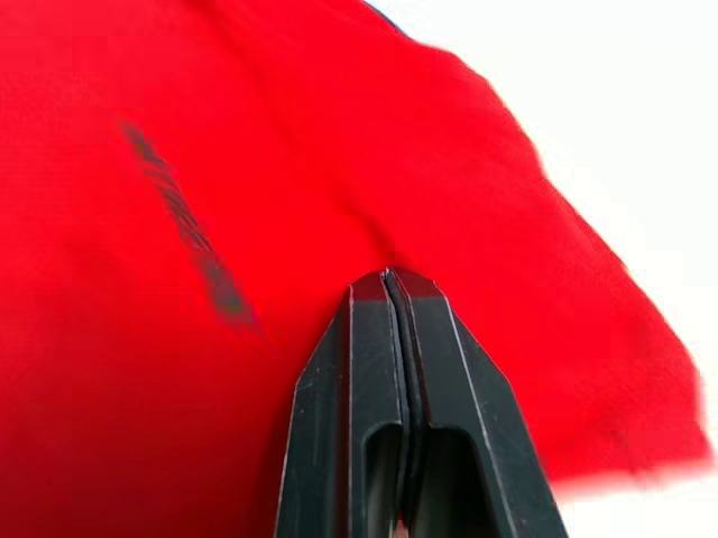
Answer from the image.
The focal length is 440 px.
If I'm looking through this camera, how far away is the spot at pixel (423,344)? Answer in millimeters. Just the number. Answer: 65
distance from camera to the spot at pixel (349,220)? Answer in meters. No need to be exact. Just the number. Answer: 0.11
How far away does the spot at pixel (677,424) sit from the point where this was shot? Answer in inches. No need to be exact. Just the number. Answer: 3
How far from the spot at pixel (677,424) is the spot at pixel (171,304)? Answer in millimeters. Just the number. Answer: 106
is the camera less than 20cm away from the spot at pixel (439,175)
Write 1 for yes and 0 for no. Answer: 1
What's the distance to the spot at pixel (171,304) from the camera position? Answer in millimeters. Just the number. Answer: 91
